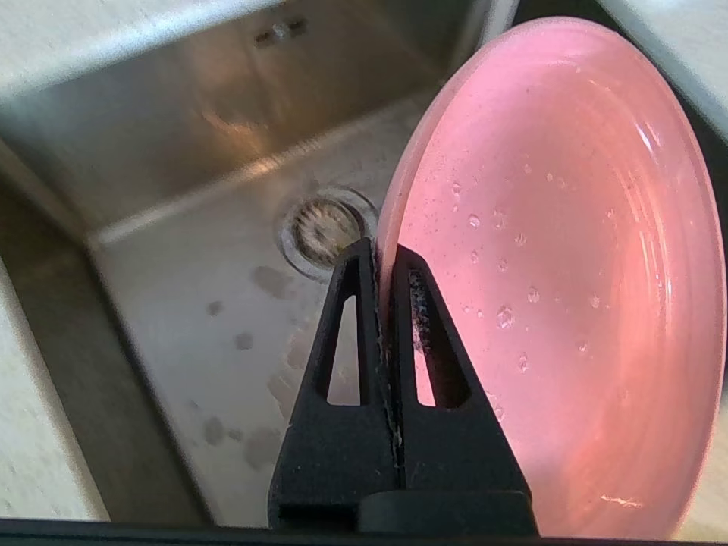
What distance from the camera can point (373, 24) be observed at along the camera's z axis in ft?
1.528

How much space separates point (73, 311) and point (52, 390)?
5.17 inches

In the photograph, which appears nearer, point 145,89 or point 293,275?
point 145,89

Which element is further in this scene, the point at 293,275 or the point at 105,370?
the point at 293,275

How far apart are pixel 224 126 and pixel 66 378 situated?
0.290 m

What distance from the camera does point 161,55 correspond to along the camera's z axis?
0.366 meters

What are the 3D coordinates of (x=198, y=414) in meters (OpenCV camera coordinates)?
(-0.163, 0.139, 0.470)

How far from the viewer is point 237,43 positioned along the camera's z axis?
39.7 centimetres

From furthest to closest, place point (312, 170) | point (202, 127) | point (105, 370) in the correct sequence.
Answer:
point (312, 170)
point (202, 127)
point (105, 370)

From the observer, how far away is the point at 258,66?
431 mm

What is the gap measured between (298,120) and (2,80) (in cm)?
28.2

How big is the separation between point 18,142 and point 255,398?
0.302 metres

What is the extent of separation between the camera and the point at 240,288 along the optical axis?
0.520 meters

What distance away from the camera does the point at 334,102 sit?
0.541 meters

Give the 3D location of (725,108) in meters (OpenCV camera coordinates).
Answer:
(0.279, -0.128, 0.401)

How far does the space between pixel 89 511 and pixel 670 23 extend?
535mm

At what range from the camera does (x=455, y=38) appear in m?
0.557

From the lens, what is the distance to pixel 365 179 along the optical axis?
0.592 meters

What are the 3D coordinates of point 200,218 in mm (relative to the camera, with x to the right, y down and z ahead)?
(-182, -60, 537)

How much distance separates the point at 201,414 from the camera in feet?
1.545

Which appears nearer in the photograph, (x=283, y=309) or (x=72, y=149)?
(x=72, y=149)

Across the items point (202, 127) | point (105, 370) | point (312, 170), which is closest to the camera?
point (105, 370)

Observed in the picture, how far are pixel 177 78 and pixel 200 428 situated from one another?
31.9 cm
